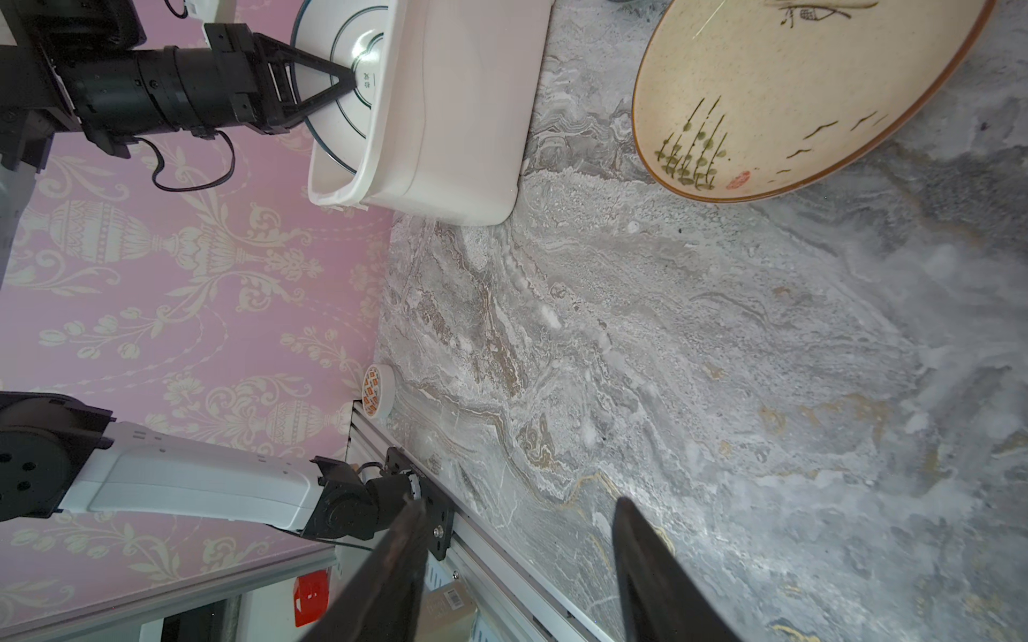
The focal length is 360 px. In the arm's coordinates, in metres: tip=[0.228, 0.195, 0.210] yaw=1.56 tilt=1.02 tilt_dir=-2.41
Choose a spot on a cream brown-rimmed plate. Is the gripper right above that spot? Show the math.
Cream brown-rimmed plate: pixel (776, 88)
Spot straight below the gripper: (755, 451)
Offset right in the image ≈ 0.042 m
Offset up in the image ≈ 0.216 m
Image right, in the arm's axes = (cos(yaw), sin(yaw)) = (cos(1.56), sin(1.56)) = (0.011, 1.000)
Image up, in the arm's axes = (-sin(yaw), cos(yaw)) = (-1.000, 0.011)
Move = offset right * image right + offset up * image up = 0.042 * (0.011, 1.000) + 0.216 * (-1.000, 0.011) = (-0.216, 0.044) m
New position = tip + move = (0.228, 0.195) + (-0.216, 0.044) = (0.012, 0.239) m
Length of the move = sqrt((-0.216)^2 + 0.044^2) = 0.220 m
Lined up (within 0.02 m)? 0.220 >= 0.02, so no
